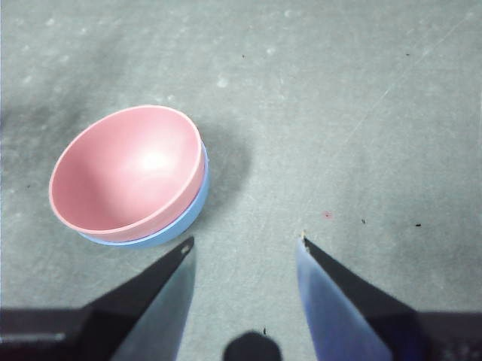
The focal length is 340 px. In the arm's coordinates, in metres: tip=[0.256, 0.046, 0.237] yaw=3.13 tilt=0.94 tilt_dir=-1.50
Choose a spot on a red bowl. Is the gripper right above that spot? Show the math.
Red bowl: pixel (128, 174)
Spot straight below the gripper: (272, 342)
Error right in the picture: about -0.160 m
Error up in the picture: about 0.174 m
Picture right, in the arm's axes = (cos(yaw), sin(yaw)) = (cos(3.13), sin(3.13)) = (-1.000, 0.012)
Picture up, in the arm's axes = (-sin(yaw), cos(yaw)) = (-0.012, -1.000)
Move = error right * picture right + error up * picture up = -0.160 * (-1.000, 0.012) + 0.174 * (-0.012, -1.000) = (0.158, -0.176) m
New position = tip + move = (0.256, 0.046) + (0.158, -0.176) = (0.414, -0.130) m
Distance to move = sqrt(0.158^2 + (-0.176)^2) = 0.237 m
Lined up (within 0.02 m)? 0.237 >= 0.02, so no
